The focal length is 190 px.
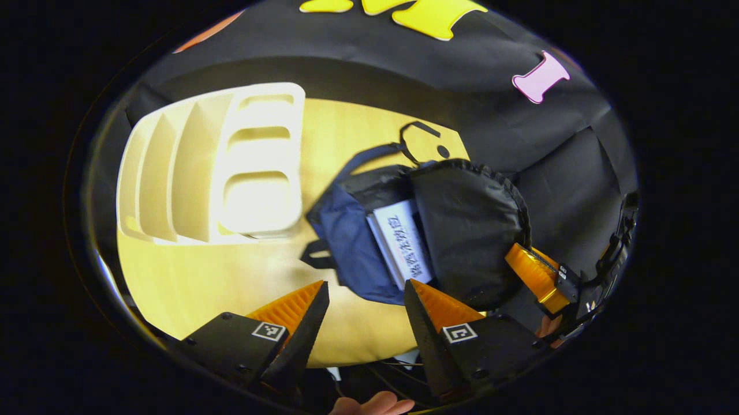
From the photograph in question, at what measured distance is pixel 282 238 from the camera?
0.27m

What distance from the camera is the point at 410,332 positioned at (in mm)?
292

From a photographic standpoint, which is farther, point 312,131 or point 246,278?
point 312,131

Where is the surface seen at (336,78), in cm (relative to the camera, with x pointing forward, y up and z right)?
(32.2, 35.5, -7.8)

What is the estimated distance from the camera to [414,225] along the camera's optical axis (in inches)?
12.22

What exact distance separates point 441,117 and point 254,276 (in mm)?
685

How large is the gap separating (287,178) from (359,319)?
0.28 meters

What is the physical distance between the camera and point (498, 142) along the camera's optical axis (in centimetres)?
46.8

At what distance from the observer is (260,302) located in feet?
0.73

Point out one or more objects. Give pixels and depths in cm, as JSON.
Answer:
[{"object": "book", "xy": [404, 242], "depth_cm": 29.5}, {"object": "white bookshelf", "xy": [231, 167], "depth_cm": 14.6}]

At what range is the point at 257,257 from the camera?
0.25 metres

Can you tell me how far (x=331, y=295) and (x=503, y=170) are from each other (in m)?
0.69

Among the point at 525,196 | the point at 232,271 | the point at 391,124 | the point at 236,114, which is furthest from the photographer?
the point at 525,196

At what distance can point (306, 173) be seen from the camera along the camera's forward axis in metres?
0.32

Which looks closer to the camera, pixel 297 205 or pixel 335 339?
pixel 297 205

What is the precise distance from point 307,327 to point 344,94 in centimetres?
51.9

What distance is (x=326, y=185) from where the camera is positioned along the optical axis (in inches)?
13.00

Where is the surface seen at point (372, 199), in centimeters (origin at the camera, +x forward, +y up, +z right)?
(32.0, 2.0, 0.6)
